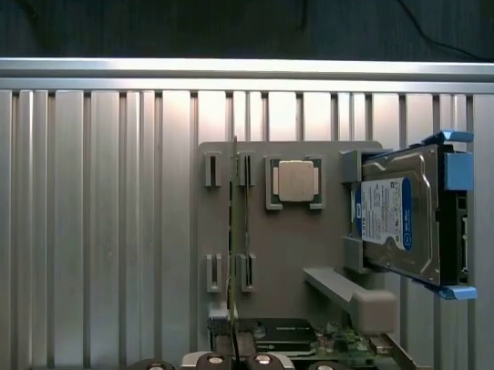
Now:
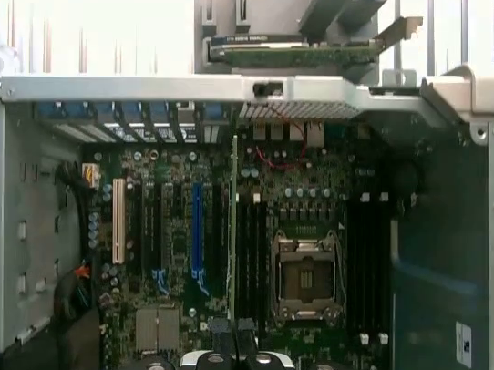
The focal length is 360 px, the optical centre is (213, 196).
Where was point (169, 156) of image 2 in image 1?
out of view
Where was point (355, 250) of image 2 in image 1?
out of view
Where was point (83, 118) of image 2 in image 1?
out of view
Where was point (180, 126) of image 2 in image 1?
out of view
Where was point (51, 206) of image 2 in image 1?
out of view
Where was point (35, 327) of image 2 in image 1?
out of view
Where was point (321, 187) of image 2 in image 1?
out of view
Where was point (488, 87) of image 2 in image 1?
out of view
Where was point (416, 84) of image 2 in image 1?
out of view
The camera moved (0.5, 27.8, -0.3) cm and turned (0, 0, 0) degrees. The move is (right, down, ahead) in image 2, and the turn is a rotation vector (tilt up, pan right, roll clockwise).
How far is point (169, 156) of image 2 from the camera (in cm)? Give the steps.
Match in image 1: out of view, so can't triangulate
Depth by eye ≈ 38.2 cm
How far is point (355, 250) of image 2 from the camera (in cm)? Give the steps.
Match in image 1: out of view, so can't triangulate
Depth by eye ≈ 38.4 cm
